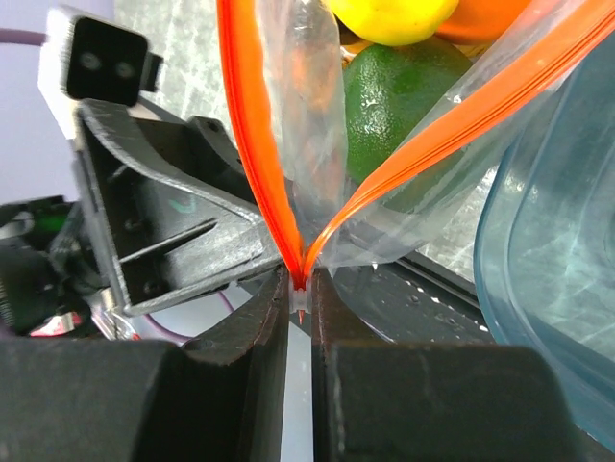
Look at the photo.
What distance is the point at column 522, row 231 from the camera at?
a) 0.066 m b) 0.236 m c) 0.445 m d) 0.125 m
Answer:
b) 0.236 m
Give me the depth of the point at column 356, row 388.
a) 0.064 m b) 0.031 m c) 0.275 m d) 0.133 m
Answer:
b) 0.031 m
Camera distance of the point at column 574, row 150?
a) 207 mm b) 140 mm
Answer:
a) 207 mm
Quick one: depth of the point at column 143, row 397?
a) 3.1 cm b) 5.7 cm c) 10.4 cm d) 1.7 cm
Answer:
a) 3.1 cm
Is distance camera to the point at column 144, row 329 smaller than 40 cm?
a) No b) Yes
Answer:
a) No
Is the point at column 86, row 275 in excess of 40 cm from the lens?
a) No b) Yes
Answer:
a) No
